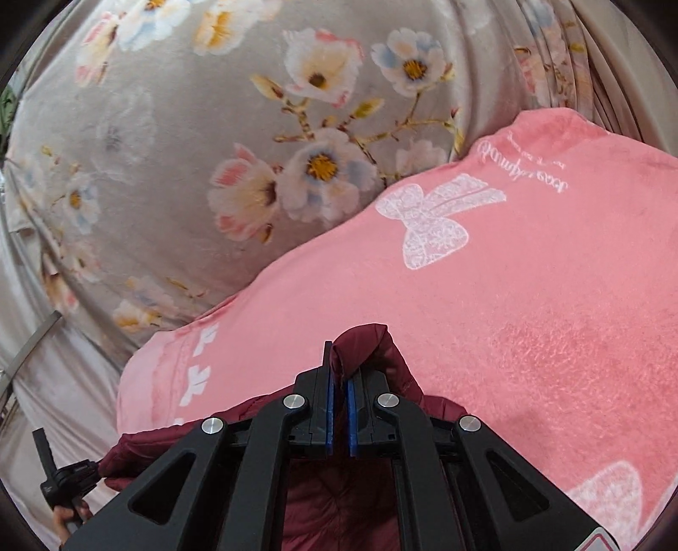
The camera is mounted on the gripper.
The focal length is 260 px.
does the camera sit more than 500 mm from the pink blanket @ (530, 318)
No
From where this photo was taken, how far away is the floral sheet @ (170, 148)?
About 397 mm
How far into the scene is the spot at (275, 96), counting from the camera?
About 402 mm
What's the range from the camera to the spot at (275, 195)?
About 532 mm
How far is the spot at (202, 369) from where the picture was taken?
About 541 mm
